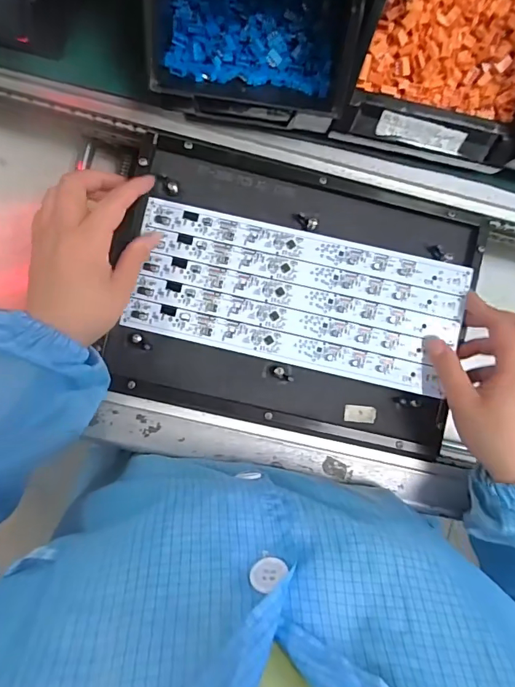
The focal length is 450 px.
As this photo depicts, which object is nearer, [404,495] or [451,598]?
[451,598]

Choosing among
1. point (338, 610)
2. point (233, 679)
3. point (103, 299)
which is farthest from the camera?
point (103, 299)

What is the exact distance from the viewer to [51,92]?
15.73 inches

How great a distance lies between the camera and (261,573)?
235 mm

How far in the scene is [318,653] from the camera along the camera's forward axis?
202 millimetres

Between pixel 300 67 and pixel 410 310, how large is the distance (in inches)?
8.93

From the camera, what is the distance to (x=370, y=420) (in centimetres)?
41.9

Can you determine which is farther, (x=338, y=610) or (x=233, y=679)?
(x=338, y=610)

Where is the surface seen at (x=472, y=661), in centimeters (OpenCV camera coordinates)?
(10.3, 15.2, 21.4)

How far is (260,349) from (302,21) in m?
0.28

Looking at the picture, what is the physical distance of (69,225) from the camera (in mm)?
348

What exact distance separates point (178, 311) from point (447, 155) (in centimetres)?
27.1

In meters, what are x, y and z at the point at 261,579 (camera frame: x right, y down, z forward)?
(0.002, 0.123, 0.232)

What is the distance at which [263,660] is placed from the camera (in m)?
0.19

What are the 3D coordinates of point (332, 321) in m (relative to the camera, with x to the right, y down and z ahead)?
(0.067, -0.020, 0.400)

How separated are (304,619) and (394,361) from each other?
0.778ft

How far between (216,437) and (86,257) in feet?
0.62

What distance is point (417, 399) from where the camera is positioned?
1.344 ft

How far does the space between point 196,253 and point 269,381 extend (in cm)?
13.5

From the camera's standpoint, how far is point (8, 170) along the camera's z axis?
19.73 inches

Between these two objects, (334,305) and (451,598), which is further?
(334,305)

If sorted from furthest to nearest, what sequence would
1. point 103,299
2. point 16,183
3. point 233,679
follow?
point 16,183
point 103,299
point 233,679

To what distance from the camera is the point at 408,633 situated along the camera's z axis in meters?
0.22
